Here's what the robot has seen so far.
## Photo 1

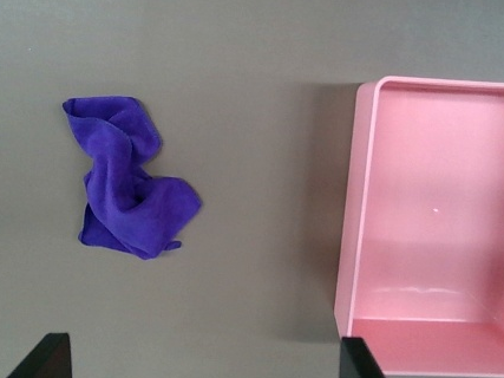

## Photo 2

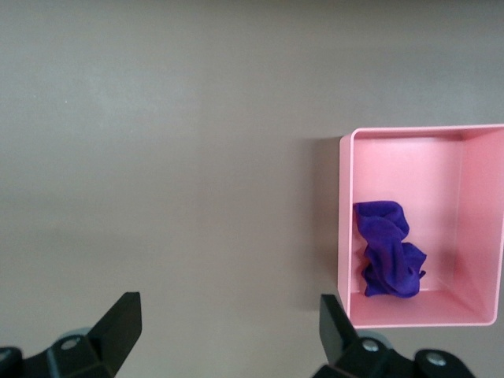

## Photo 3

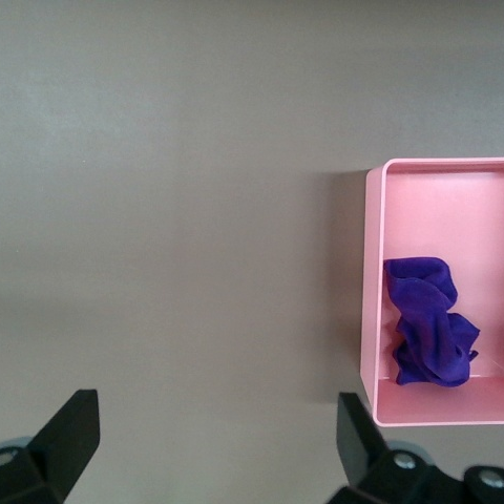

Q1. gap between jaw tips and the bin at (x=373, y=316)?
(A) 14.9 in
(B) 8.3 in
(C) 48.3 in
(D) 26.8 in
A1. (A) 14.9 in

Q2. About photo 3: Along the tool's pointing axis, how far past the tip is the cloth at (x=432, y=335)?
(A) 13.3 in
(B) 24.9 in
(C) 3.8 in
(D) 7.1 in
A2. (A) 13.3 in

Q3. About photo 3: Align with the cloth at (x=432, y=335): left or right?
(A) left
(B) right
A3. (B) right

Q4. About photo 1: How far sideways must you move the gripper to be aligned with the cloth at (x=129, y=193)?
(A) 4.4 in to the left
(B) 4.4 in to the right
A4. (A) 4.4 in to the left

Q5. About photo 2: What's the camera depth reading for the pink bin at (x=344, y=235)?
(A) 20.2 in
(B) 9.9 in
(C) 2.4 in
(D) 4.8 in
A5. (A) 20.2 in

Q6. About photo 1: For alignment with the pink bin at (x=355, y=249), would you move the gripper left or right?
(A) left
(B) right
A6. (B) right

